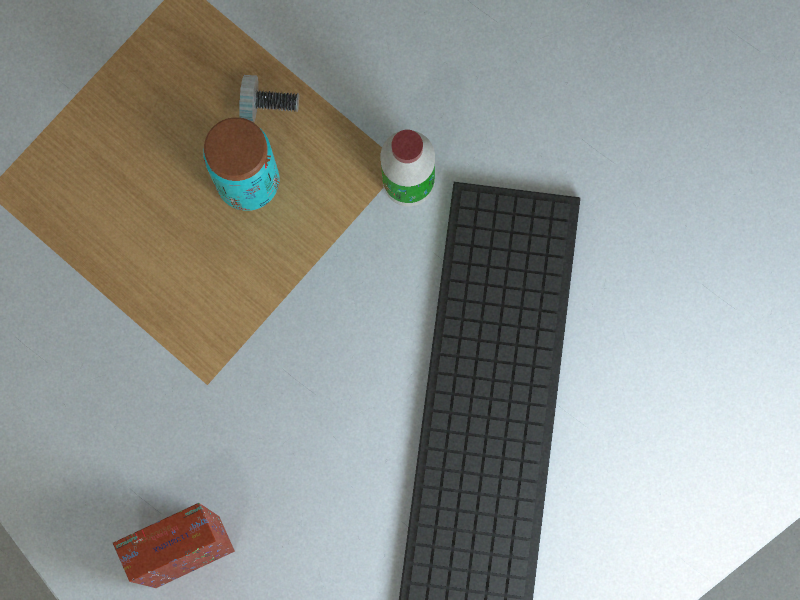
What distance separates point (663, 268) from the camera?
6.314 ft

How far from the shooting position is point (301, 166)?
194.9cm

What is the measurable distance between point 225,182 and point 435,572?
1.414 feet

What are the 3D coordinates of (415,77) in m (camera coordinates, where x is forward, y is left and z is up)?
(1.965, -0.016, 0.230)

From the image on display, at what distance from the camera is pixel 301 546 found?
187.8cm

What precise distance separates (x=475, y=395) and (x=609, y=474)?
15.5 centimetres

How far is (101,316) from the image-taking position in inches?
75.75

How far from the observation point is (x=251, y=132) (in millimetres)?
1820

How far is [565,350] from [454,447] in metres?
0.151

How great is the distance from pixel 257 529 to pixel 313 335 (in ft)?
0.663

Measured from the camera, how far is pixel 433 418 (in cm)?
188.3

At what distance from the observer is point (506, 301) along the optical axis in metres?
1.903

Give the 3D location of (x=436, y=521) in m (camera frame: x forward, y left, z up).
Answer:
(1.867, -0.036, -0.218)

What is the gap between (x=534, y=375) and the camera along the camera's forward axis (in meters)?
1.889
